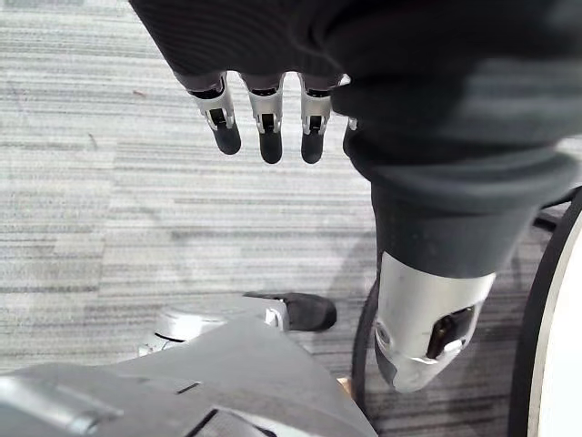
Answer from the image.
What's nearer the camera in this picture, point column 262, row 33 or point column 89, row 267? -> I'd say point column 262, row 33.
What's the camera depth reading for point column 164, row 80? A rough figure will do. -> Roughly 602 mm from the viewpoint.
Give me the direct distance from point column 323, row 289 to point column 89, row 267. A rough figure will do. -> Around 441 mm.
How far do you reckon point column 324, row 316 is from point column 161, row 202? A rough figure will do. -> Around 391 mm.
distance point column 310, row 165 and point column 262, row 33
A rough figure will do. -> ~540 mm
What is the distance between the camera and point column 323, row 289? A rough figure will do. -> That's 546 mm.
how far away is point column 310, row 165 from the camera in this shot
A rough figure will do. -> It's 603 mm away.
